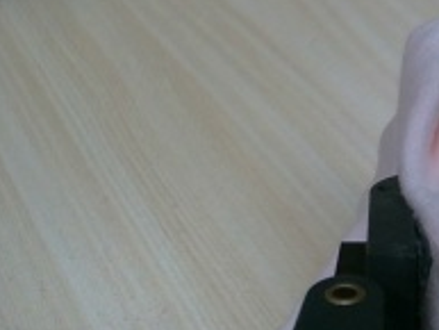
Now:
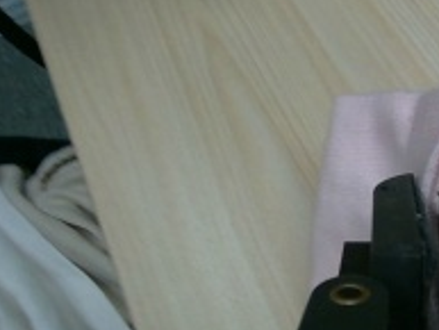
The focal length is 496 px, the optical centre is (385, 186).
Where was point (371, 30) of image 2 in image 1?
[91, 211]
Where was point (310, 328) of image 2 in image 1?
on the gripper
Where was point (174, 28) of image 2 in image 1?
out of view
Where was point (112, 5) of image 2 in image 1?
out of view
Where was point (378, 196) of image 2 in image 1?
on the gripper
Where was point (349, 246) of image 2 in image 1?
on the gripper
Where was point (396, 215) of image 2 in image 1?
on the gripper
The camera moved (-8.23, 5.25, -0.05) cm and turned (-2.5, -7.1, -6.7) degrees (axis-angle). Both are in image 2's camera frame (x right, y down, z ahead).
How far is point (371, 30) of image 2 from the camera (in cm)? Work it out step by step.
Match in image 1: (91, 211)
Lens distortion: small
Corrected for the turn = (91, 211) rotated by (2.5, 7.1, 6.7) degrees = (169, 160)
Disparity in x = 169 - 371 = -202 px
Pixels from centre = 169 - 385 = -216 px
Depth = (focal length * move right - pixels from centre * move ahead) / disparity = (496 * (-8.23) - (-216) * (-0.05)) / (-202) = (-4082.08 - 10.8) / (-202) = -4092.88 / (-202) = 20.3 cm
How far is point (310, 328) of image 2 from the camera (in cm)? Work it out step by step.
Match in image 1: it moves with the camera, so can't triangulate
Depth ~ 6.3 cm
